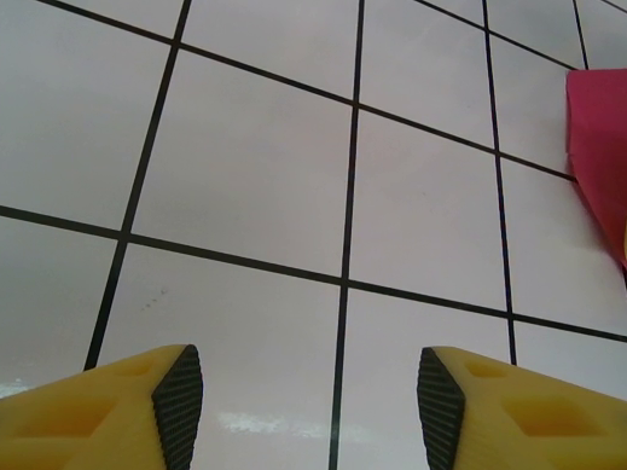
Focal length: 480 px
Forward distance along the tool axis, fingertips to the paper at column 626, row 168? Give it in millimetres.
240 millimetres
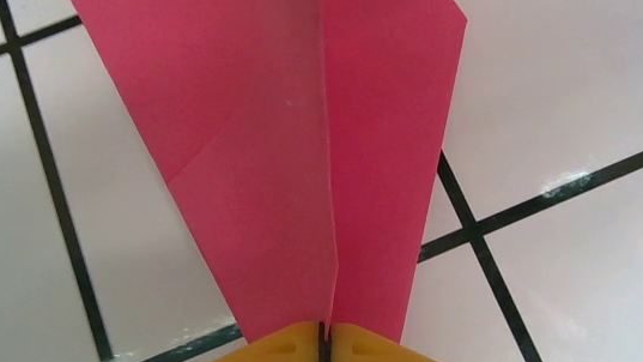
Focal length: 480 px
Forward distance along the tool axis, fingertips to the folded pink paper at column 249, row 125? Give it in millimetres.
54 millimetres
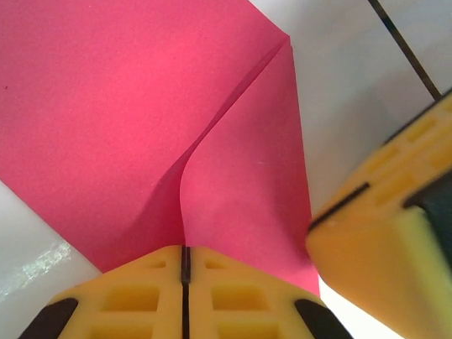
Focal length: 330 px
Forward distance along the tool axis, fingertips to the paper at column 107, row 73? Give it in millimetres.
31 millimetres
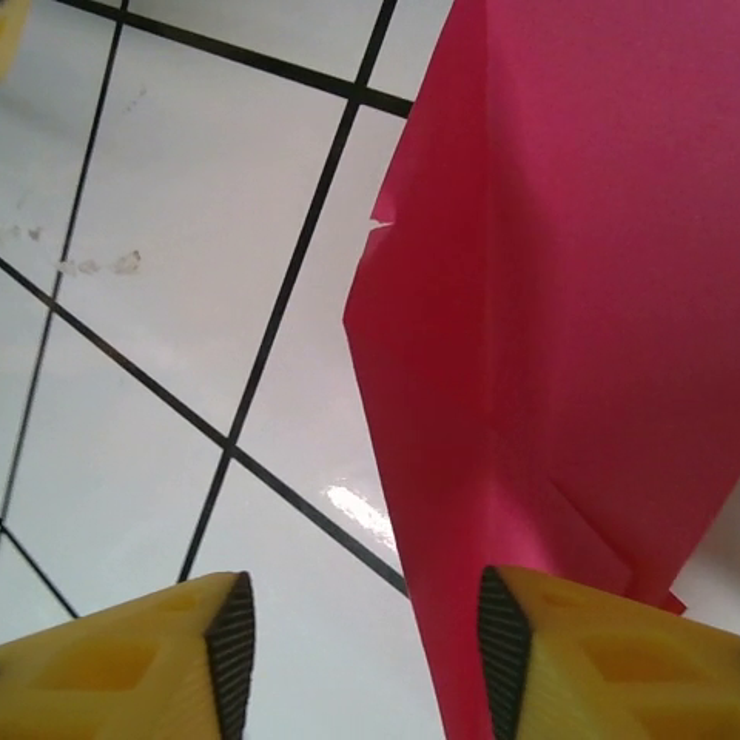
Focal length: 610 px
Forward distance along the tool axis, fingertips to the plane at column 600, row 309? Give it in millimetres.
41 millimetres
